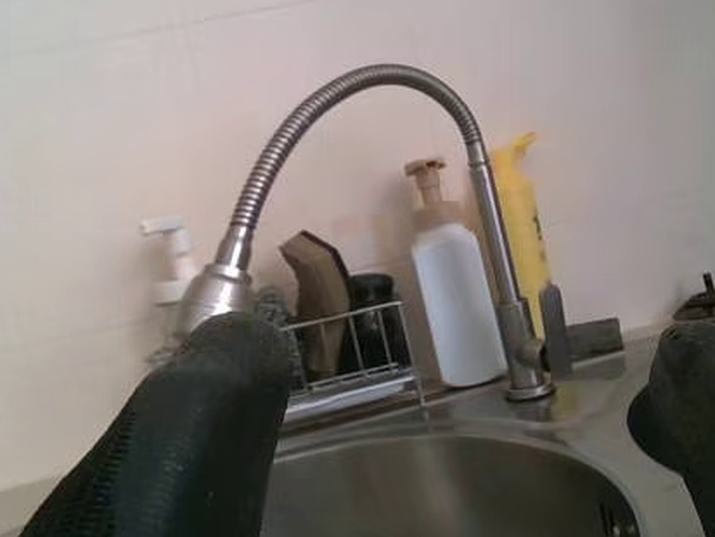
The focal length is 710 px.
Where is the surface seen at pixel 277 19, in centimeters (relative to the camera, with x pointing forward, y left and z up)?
(62.0, 6.9, 21.6)

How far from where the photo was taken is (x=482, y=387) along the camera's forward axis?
57.3cm

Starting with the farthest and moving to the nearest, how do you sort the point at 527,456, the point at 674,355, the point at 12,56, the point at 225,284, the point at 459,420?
the point at 12,56
the point at 459,420
the point at 527,456
the point at 225,284
the point at 674,355

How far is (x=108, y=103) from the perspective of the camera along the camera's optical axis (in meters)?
0.613

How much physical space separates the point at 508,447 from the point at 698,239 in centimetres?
33.0

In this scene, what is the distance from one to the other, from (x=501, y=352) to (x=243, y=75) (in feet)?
1.059

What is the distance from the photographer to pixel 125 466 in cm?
6.5

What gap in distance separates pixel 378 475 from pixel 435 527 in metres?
0.054

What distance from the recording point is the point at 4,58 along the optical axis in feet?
1.993

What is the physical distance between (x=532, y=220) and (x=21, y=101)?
1.430 feet

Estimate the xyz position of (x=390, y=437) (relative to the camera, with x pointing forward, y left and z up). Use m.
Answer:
(0.516, -0.024, -0.124)

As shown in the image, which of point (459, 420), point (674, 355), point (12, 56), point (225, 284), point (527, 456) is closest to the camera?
point (674, 355)

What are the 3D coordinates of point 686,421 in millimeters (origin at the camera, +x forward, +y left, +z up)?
(87, -43, -20)

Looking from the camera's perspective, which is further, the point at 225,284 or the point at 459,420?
the point at 459,420

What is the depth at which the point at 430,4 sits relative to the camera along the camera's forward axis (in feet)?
2.049

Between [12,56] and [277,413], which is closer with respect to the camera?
[277,413]

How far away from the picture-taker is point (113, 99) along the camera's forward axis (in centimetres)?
61.3

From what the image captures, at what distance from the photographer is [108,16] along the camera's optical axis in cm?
61.3

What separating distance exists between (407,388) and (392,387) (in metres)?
0.014

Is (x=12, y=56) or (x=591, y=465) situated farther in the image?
(x=12, y=56)

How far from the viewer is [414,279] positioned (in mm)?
623

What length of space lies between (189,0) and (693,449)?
0.616 metres

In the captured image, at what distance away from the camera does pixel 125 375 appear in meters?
0.616
